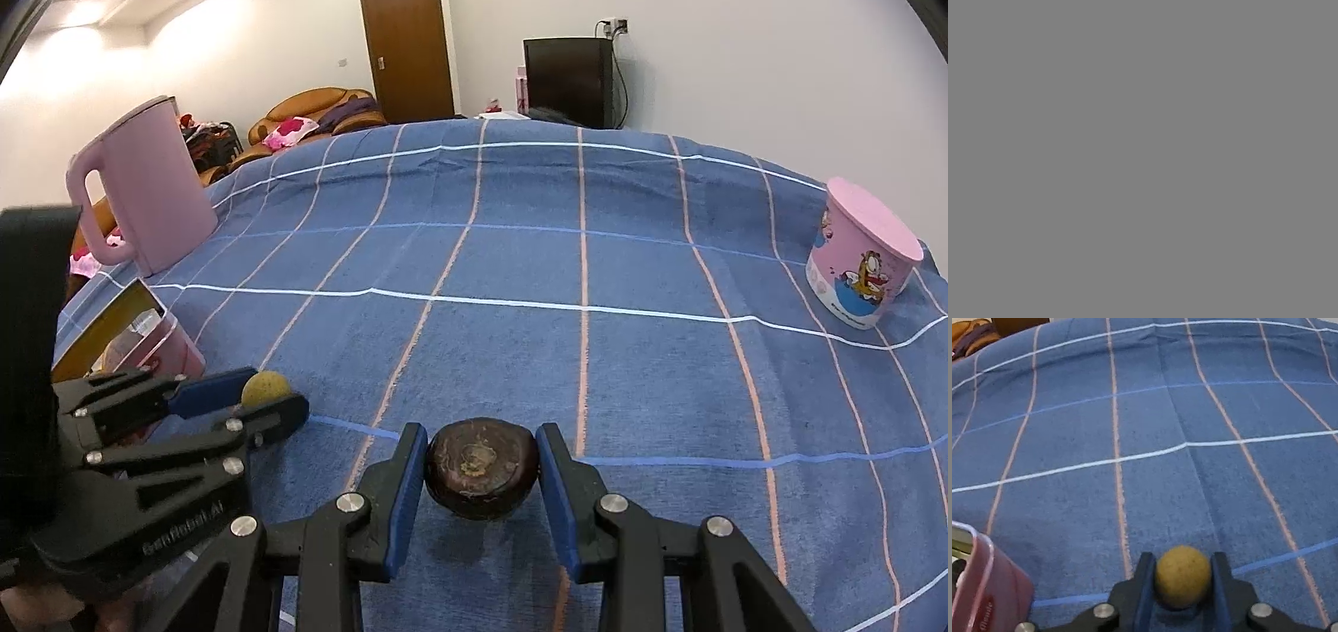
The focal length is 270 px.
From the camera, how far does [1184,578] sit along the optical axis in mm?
100

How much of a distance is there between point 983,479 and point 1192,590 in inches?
7.06

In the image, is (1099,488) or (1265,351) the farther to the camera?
(1265,351)

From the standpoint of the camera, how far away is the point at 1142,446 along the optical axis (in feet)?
0.613

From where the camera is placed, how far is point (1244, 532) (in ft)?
0.430

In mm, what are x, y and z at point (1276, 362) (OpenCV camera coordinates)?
(148, -136, 261)

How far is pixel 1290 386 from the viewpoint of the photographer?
23.9 centimetres

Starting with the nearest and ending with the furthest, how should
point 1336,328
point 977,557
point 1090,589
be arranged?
point 977,557
point 1090,589
point 1336,328

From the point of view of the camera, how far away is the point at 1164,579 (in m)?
0.102

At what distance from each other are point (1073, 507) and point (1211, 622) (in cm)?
10.1

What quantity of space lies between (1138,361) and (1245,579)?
0.234m

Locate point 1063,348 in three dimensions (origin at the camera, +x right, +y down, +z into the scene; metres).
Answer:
(-0.097, -0.143, 0.267)

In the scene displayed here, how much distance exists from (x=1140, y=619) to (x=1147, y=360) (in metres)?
0.251

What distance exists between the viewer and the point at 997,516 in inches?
6.19

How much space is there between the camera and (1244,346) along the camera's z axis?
26.2 cm

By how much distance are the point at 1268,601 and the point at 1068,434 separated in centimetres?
18.3

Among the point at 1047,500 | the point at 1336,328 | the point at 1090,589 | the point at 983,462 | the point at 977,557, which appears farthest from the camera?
the point at 1336,328

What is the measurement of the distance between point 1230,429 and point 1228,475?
49 millimetres

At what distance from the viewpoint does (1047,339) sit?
26.8 centimetres

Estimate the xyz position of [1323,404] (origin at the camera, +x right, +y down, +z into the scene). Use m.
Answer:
(0.175, -0.075, 0.213)

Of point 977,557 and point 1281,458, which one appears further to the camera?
point 1281,458

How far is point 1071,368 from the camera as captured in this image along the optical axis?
0.266m
